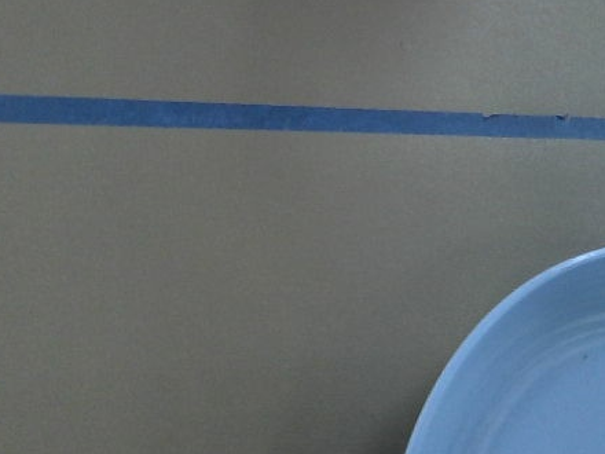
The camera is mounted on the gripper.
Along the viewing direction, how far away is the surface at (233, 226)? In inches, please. approximately 7.9 inches
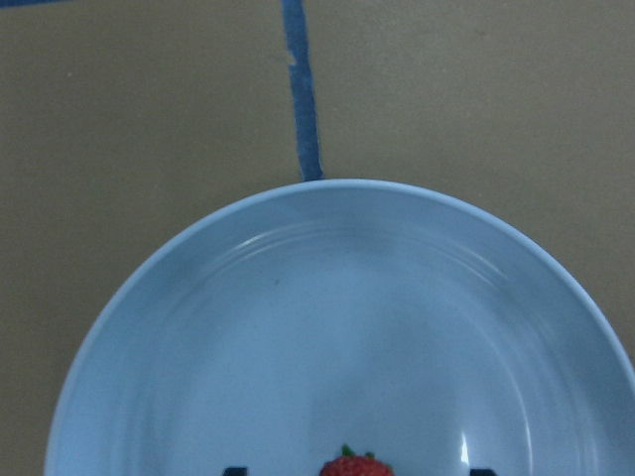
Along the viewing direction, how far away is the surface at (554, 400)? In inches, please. approximately 6.7 inches
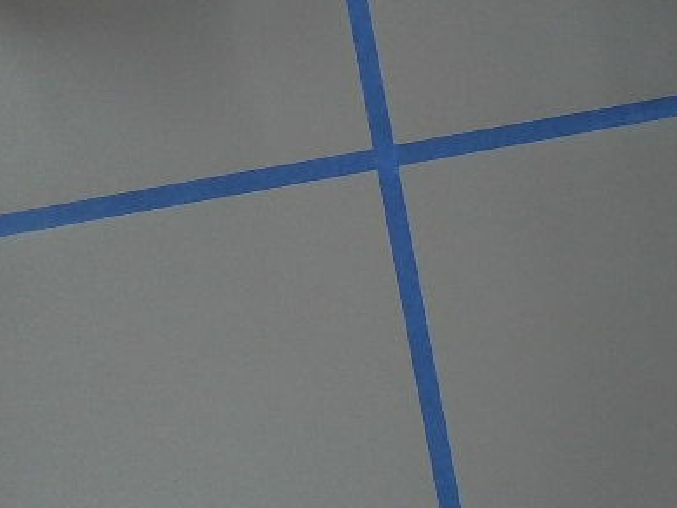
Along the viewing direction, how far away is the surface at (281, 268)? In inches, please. approximately 14.8 inches
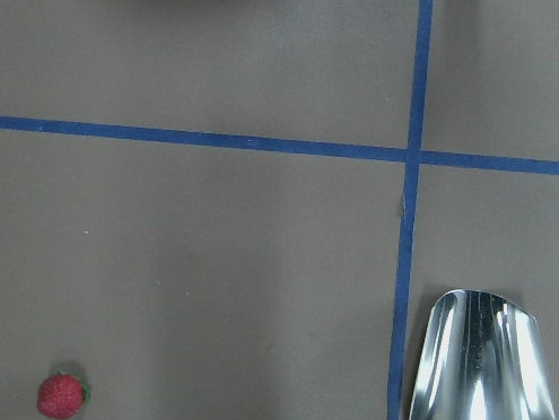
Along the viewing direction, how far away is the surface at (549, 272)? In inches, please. approximately 15.0 inches
